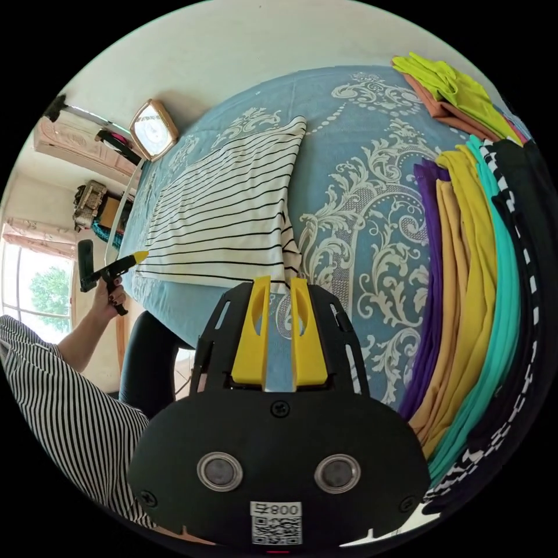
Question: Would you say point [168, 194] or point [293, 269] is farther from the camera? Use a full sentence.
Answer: Looking at point [168, 194] and point [293, 269], the one further back is point [168, 194].

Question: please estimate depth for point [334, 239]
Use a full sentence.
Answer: Point [334, 239] is at a depth of 24.0cm.

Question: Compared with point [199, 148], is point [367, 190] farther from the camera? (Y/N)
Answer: N.

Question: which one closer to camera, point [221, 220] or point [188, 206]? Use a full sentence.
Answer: Comparing point [221, 220] and point [188, 206], the smaller distance from the camera belongs to point [221, 220].

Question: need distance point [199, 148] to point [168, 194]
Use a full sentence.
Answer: The vector from point [199, 148] to point [168, 194] has a length of 25.5cm.

